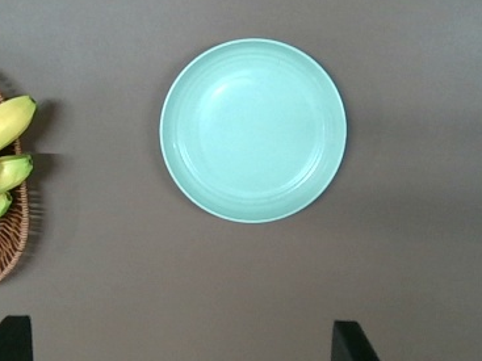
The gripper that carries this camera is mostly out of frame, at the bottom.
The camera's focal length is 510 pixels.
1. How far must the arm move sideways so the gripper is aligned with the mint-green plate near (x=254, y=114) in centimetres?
right by 5.2 cm
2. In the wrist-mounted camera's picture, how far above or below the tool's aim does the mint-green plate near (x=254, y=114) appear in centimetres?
up by 7.3 cm
